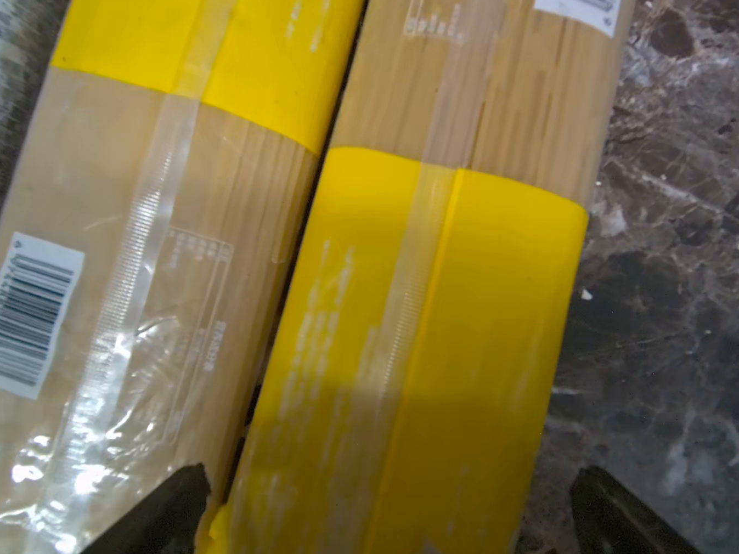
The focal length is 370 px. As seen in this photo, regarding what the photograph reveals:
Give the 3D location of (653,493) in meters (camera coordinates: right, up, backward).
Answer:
(0.094, -0.067, -0.117)

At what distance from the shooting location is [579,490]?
0.285 feet

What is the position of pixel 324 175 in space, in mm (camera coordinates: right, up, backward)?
(-13, 29, -112)

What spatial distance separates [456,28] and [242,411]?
0.403ft

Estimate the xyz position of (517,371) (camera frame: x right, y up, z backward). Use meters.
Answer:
(0.039, -0.023, -0.096)

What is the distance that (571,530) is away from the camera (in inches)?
4.65

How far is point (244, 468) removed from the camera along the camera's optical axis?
0.347 ft

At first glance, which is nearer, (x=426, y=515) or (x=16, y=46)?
(x=426, y=515)

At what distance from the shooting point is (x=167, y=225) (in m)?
0.104

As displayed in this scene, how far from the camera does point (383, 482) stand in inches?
3.67

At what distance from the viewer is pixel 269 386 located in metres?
0.106

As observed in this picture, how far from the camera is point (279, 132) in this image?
0.110 meters

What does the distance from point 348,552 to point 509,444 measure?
48 mm

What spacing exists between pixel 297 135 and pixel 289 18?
32mm

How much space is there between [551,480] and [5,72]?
0.207m

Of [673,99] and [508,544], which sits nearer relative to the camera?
[508,544]

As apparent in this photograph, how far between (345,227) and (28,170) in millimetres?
92

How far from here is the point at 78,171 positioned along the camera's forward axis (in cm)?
10.6

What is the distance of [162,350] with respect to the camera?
0.105m

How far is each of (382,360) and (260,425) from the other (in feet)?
0.126

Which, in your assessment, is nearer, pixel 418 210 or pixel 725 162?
pixel 418 210
